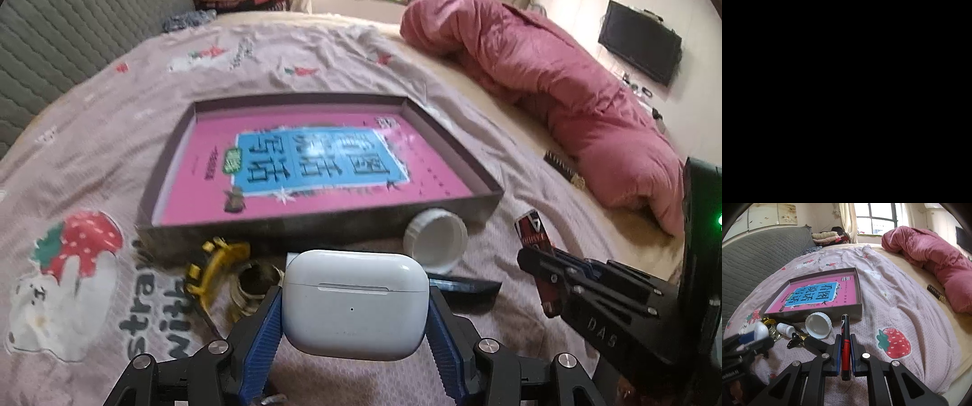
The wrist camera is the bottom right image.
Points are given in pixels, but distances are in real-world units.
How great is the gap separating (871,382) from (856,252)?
0.80m

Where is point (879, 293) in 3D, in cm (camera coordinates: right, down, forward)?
(9.2, -5.2, 24.7)

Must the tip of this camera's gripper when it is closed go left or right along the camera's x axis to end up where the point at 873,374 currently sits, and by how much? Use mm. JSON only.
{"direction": "right", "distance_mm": 18}

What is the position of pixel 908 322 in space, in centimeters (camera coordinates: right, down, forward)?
(13.5, 2.1, 17.4)

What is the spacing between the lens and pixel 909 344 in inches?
5.52

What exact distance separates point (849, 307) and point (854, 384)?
12.9 cm

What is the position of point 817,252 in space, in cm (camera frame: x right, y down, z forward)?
(-31.7, -64.4, 85.4)

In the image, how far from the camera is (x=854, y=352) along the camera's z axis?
8.5cm

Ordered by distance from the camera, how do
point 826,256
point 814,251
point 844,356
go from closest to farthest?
point 844,356 < point 826,256 < point 814,251

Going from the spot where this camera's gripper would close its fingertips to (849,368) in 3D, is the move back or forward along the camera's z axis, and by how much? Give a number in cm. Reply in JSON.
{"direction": "back", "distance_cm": 4.0}

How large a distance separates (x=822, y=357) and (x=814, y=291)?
259 millimetres

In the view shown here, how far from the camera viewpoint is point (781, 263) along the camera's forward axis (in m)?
0.78

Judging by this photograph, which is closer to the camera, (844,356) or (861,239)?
(844,356)

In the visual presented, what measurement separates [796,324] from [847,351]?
156mm

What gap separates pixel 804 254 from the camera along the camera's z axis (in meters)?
1.16

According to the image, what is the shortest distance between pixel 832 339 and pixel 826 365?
0.340 ft

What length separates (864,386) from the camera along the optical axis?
105mm

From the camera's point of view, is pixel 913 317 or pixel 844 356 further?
pixel 913 317

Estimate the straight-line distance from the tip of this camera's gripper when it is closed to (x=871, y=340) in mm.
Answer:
45

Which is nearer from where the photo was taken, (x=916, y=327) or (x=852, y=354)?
(x=852, y=354)

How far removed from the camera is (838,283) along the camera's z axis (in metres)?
0.31

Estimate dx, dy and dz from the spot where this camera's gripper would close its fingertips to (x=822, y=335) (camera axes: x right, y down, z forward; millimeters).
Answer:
(-46, 8, 47)

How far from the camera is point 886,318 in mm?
172

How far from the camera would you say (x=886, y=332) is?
156 mm

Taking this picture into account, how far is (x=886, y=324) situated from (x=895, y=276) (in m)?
0.22

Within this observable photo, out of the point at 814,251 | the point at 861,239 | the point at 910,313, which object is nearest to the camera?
the point at 910,313

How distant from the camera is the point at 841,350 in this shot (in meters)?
0.10
